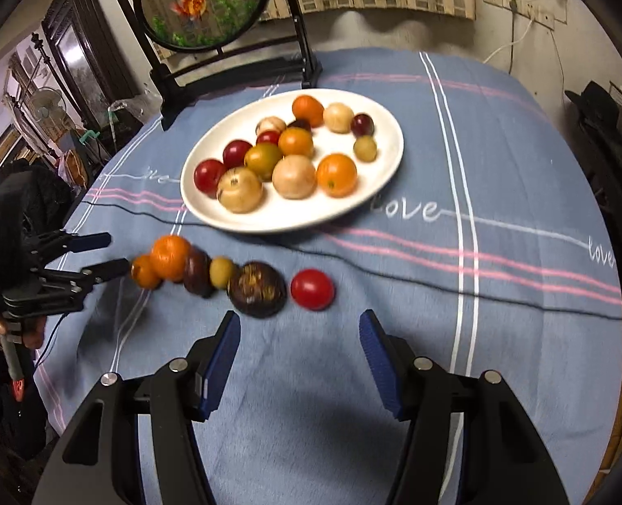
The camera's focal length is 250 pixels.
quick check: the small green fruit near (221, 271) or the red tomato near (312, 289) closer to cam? the red tomato
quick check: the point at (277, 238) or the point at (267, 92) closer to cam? the point at (277, 238)
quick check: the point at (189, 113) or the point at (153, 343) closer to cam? the point at (153, 343)
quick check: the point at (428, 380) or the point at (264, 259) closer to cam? the point at (428, 380)
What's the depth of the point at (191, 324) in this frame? approx. 7.9 inches
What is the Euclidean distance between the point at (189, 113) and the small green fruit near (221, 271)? approx. 17.9 inches
